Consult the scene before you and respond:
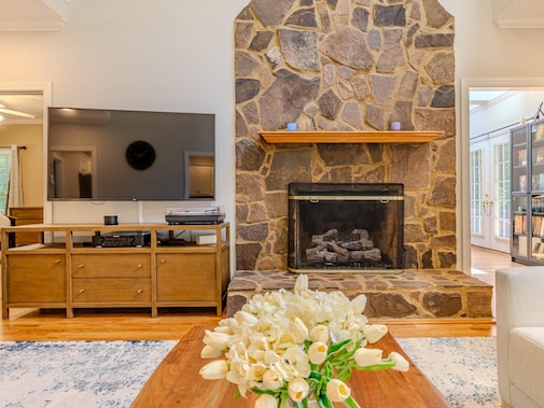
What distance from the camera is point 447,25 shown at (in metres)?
3.45

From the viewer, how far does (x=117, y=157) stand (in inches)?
130

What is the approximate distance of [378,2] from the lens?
347 centimetres

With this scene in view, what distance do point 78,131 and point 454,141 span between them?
3205 mm

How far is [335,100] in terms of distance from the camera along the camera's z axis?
3475 millimetres

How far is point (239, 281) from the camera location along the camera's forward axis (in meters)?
3.11

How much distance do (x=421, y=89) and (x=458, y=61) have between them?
427 mm

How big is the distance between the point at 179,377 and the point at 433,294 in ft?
7.41

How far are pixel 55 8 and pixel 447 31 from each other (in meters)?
3.37

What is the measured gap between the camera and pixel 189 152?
335 cm

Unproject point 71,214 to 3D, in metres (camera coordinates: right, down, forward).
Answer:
(-1.74, 0.09, 3.53)

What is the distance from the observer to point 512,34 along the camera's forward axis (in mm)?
3437

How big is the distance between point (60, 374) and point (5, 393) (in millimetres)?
244

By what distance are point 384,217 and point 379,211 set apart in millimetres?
70

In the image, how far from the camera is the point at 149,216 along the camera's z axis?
3.54 m

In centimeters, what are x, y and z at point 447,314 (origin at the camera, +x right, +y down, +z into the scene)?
(131, 83, 289)

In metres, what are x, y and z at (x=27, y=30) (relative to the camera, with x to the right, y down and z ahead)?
(-2.12, -1.51, 3.53)

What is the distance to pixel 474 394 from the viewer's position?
177cm
